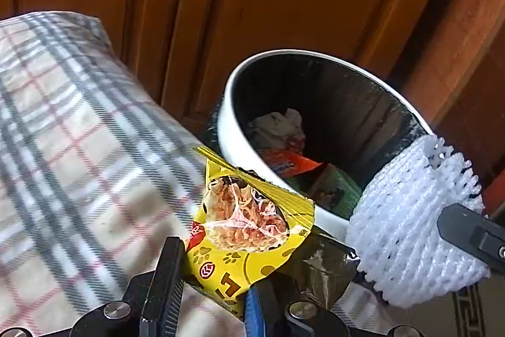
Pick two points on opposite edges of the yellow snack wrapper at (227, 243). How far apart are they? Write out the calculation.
Actual size: about 4.1 cm
Opposite edges: (203, 292), (260, 178)
Size in pixels = sqrt((260 - 203)^2 + (292 - 178)^2) = 127 px
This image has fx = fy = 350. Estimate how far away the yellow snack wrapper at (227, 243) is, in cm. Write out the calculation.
Depth = focal length * actual size / size in pixels = 350 * 4.1 / 127 = 11.3 cm
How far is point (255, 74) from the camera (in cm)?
30.0
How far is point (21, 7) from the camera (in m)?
0.664
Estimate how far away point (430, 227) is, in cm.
13.3
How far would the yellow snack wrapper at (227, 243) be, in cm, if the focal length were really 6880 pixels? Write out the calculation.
Depth = focal length * actual size / size in pixels = 6880 * 4.1 / 127 = 222.1 cm
